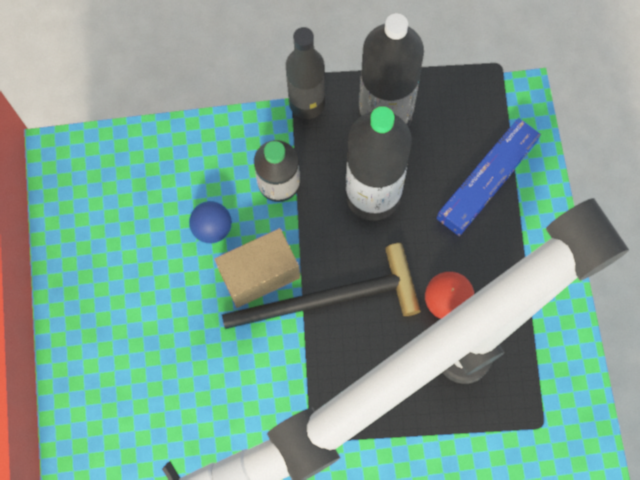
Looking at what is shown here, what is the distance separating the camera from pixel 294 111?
5.581ft

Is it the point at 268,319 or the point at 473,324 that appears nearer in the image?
the point at 473,324

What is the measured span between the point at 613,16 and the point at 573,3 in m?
0.097

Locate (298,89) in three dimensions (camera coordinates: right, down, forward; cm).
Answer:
(-3.3, -23.1, 160.6)

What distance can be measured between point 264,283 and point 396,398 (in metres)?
0.425

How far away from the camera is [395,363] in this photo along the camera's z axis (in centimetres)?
118.9

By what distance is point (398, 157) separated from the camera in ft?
4.703

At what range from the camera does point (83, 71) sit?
240.8 cm

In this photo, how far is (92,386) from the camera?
1592mm

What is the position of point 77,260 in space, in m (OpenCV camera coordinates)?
(-0.383, 0.032, 1.649)

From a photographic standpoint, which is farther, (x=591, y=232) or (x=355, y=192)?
(x=355, y=192)

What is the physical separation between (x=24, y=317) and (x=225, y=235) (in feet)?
1.071

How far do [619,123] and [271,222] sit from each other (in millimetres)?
1051

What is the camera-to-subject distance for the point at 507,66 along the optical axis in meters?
2.401

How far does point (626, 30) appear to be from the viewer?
7.954ft

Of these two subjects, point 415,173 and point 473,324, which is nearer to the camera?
point 473,324

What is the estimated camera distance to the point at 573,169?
7.639 feet
